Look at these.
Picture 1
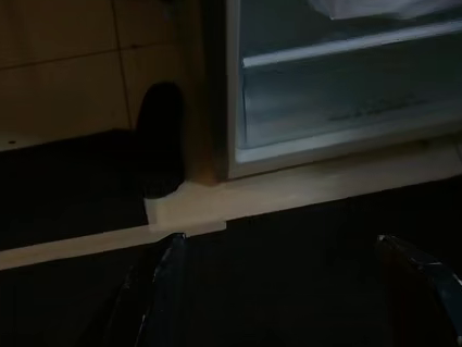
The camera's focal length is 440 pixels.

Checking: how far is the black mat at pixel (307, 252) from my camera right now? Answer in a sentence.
It's about 56.6 cm away.
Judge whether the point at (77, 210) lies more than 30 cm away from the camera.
yes
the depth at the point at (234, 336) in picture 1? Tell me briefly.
52.7 cm or so.
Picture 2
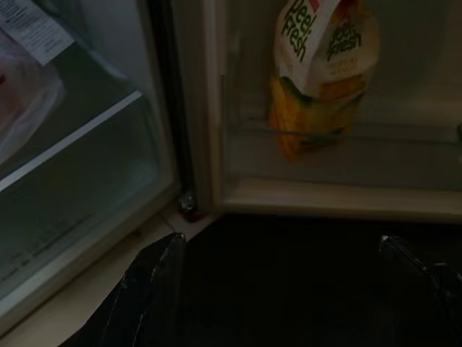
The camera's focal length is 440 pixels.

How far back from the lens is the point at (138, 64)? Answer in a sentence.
It's roughly 43.2 cm from the lens.
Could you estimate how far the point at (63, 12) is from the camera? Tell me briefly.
Around 47.5 cm.
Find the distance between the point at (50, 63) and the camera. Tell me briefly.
Estimated at 43.7 cm.
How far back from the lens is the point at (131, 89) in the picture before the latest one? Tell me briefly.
Maybe 66.2 cm.
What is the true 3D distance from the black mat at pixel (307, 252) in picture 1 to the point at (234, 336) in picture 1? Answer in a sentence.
That's roughly 14.2 cm.
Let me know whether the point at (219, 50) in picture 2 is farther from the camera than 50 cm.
no
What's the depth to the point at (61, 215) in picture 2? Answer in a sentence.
The point at (61, 215) in picture 2 sits about 51.9 cm away.
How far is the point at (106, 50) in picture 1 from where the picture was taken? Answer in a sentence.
The camera is 69.1 cm from the point at (106, 50) in picture 1.
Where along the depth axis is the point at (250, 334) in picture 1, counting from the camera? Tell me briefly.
52.8 cm or so.
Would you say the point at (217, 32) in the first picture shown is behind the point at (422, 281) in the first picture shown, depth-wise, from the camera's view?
yes
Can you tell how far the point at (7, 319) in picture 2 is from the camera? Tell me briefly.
Approximately 54.0 cm.
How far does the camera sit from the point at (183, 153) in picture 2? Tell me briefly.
Somewhere near 55.7 cm.
